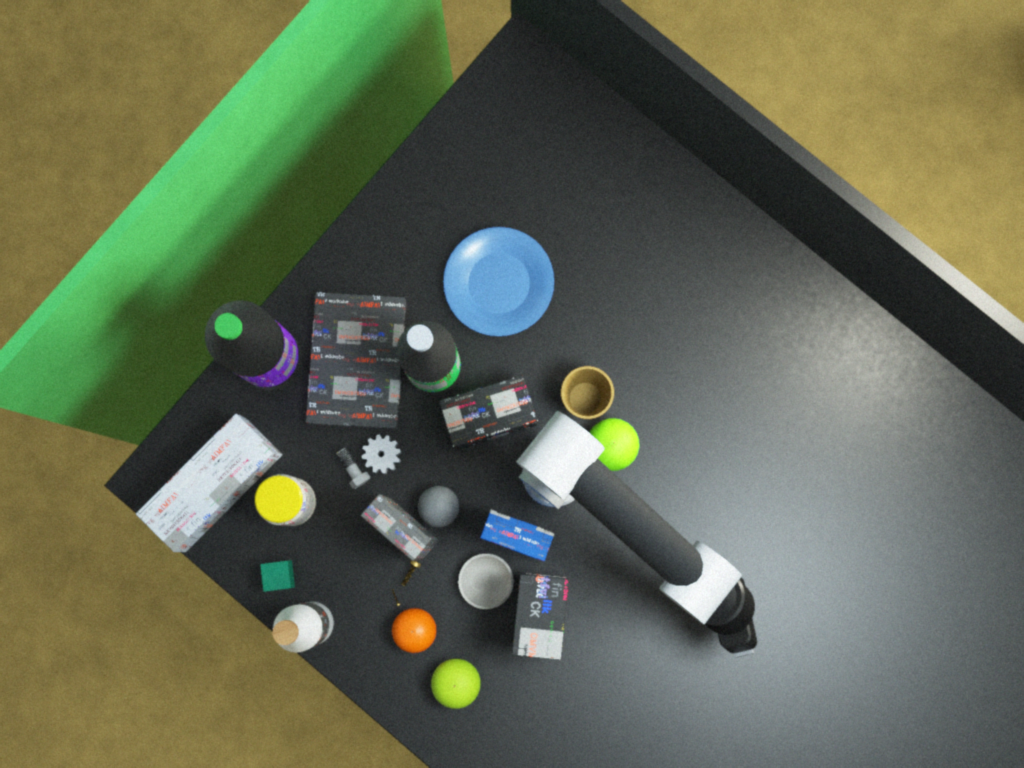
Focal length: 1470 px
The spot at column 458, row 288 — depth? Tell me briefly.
The depth is 2.1 m.
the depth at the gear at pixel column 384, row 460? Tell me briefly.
2.0 m.
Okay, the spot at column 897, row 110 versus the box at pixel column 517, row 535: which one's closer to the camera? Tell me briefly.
It looks like the box at pixel column 517, row 535 is nearer.
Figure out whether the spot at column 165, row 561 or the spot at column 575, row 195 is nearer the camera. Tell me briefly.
Going with the spot at column 575, row 195.
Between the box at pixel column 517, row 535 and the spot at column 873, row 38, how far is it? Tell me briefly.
Straight line: 1.6 m.
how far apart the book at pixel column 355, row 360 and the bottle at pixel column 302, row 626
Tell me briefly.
About 0.4 m apart.
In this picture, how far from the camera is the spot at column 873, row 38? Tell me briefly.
3.0 m, roughly.
